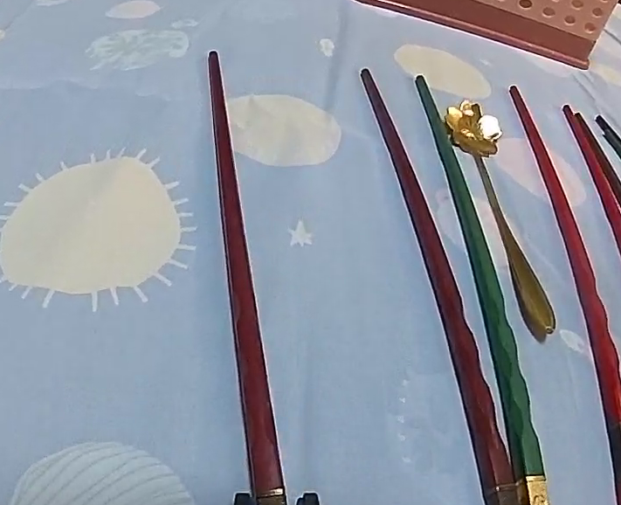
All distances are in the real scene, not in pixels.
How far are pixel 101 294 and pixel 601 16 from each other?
0.370 meters

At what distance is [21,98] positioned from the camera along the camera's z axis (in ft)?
0.679

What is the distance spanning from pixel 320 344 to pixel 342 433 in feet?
0.089

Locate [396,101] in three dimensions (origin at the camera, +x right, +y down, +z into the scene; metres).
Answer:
(0.040, -0.072, 0.244)

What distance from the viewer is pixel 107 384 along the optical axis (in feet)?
0.425

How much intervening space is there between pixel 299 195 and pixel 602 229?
137 millimetres

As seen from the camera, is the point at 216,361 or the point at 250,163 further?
the point at 250,163

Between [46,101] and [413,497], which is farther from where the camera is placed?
[46,101]

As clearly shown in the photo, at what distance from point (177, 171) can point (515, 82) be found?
211 millimetres

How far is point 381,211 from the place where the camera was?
0.624ft

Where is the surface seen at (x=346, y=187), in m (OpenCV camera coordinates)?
(0.013, -0.024, 0.195)

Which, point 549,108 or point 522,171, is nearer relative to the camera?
point 522,171

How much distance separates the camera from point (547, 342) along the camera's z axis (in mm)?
166

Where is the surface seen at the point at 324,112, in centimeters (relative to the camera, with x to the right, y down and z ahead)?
(0.6, -6.0, 22.5)

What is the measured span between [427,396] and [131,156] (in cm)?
13.1

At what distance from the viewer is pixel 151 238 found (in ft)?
0.538

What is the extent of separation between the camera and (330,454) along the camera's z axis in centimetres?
12.9

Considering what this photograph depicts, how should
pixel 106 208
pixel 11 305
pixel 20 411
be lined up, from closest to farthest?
pixel 20 411, pixel 11 305, pixel 106 208

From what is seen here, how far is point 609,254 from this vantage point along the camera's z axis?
20.6cm

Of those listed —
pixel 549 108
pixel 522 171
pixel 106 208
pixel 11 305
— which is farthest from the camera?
pixel 549 108

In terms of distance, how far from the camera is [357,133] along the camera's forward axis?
0.220m

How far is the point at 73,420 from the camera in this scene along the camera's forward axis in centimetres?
12.2
